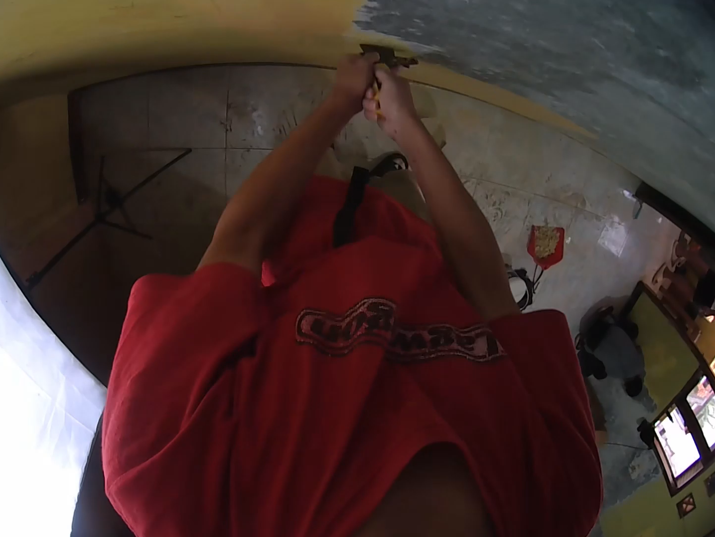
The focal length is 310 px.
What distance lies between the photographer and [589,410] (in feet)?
0.691

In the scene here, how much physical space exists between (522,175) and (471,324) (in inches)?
55.13

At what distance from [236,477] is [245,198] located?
1.005 ft

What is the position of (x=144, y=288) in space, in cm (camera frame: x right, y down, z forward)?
(-20.0, 1.9, 23.9)

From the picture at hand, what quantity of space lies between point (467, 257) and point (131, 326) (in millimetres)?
382

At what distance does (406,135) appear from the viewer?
15.64 inches

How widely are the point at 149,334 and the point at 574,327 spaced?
105.72 inches

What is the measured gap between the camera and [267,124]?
114.6 centimetres

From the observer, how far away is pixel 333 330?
9.37 inches

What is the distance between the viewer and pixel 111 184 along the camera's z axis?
1027mm

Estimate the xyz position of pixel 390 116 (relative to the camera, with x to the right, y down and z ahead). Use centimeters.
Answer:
(5.1, -21.6, 39.8)

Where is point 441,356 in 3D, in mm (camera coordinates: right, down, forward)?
(70, 72, 238)

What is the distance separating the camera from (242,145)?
1.163 metres

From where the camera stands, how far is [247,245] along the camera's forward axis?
31.7 centimetres

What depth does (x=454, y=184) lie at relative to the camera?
1.260ft

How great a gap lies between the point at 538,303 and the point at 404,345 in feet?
6.436

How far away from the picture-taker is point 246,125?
112.0 centimetres
